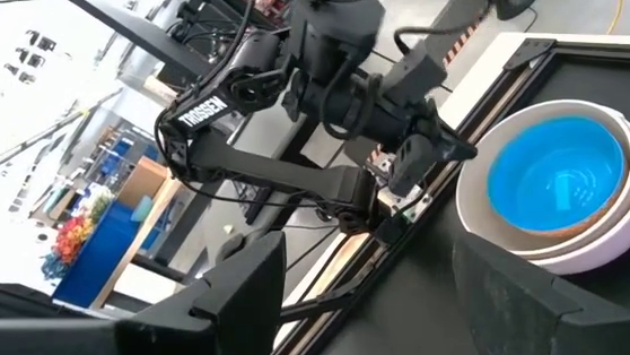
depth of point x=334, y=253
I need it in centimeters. Close to 72.3 centimeters.
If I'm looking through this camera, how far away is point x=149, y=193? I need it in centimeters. 219.9 centimeters, roughly.
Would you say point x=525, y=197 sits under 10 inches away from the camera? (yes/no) No
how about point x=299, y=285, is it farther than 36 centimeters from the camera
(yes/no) Yes
